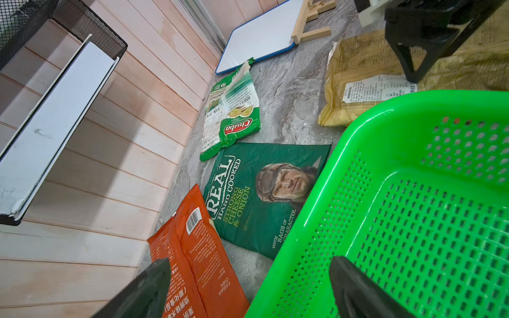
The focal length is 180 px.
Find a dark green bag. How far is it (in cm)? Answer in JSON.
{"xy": [262, 180], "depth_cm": 33.0}
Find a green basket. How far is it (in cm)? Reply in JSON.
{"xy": [405, 207], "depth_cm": 21.2}
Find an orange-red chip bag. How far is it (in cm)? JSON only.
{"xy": [205, 293], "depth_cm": 30.1}
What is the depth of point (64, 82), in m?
0.26
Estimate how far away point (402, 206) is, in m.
0.21
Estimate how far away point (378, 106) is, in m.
0.18
